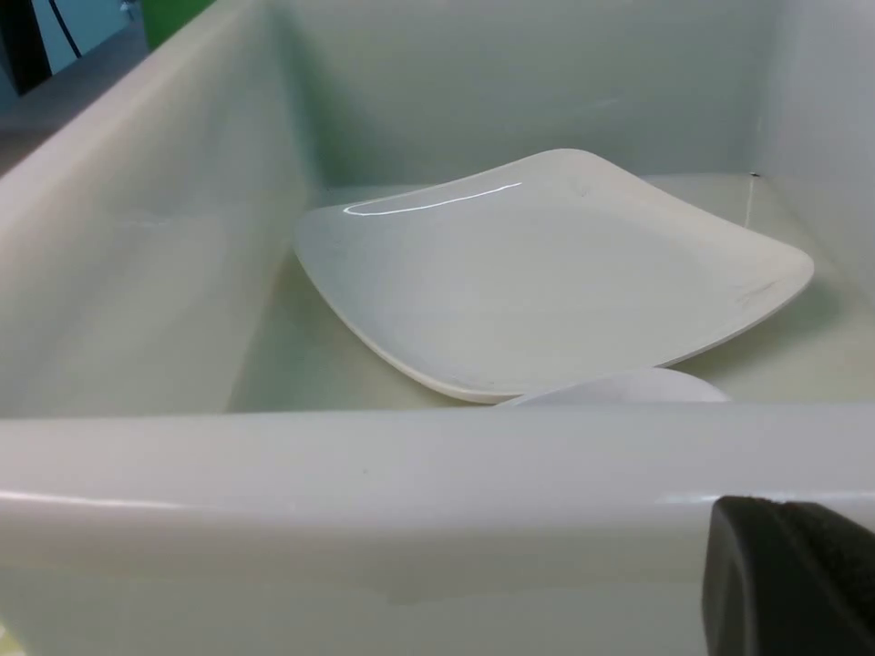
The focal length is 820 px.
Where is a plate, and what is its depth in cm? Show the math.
Location: (527, 279)
Opposite edges: (339, 317), (743, 228)
Size in the image = sqrt((743 - 339)^2 + (317 - 228)^2) = 414 px
Real size ≈ 24.2 cm
Depth = focal length * real size / size in the image = 820 * 24.2 / 414 = 47.9 cm
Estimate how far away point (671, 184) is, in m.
0.599
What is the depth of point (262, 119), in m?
0.504
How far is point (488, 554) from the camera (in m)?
0.138
